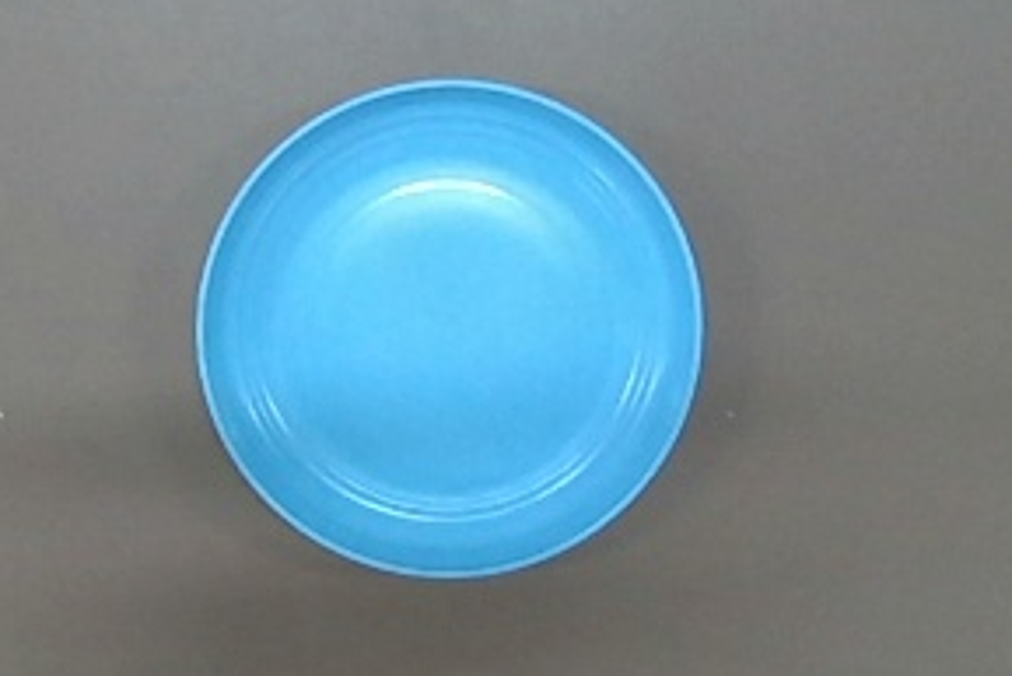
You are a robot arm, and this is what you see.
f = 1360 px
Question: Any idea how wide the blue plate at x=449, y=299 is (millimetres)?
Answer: My estimate is 197 millimetres.

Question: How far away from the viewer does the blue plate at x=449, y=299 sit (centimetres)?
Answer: Depth: 54.7 centimetres.

